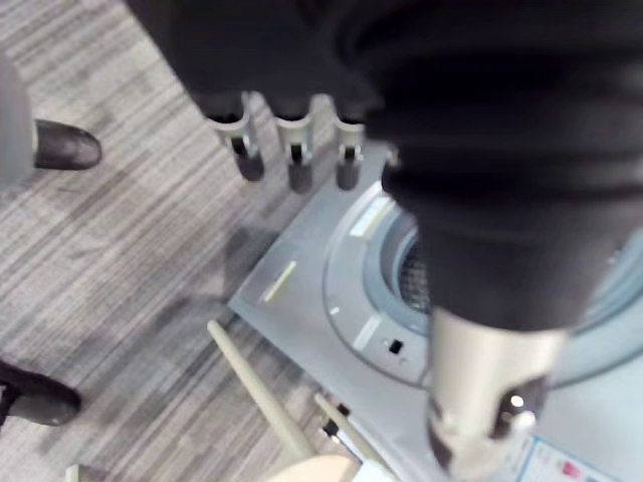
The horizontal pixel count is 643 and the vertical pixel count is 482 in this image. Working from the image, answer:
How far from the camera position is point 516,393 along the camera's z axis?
0.064 metres

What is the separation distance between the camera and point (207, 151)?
589 mm

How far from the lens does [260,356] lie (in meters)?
0.728

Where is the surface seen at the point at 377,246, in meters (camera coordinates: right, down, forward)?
(0.076, -0.002, 0.483)

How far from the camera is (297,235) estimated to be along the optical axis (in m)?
0.639

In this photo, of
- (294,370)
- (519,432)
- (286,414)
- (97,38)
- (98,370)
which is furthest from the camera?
(294,370)

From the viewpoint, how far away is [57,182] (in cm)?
47.1

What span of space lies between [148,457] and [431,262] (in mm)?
788

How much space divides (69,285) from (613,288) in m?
0.711

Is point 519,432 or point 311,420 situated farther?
point 311,420

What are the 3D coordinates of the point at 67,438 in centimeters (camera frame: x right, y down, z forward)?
(-45.7, 33.5, 52.3)

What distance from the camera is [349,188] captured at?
18.5 cm

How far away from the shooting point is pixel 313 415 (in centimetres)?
86.3

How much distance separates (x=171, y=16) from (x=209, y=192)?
58.0 centimetres

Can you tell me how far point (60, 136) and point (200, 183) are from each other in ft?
0.683

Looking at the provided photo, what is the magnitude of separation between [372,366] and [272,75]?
1.096ft

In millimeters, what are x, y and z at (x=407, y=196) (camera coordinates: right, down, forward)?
(15, -10, 59)

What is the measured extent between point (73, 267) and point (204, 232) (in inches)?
8.32

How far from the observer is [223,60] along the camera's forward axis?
7.2 cm

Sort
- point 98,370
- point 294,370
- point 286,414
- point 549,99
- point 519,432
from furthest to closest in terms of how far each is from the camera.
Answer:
point 294,370
point 98,370
point 286,414
point 519,432
point 549,99

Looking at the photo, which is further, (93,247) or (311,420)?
(311,420)

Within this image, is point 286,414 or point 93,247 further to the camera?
point 93,247

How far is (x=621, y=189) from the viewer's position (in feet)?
0.142
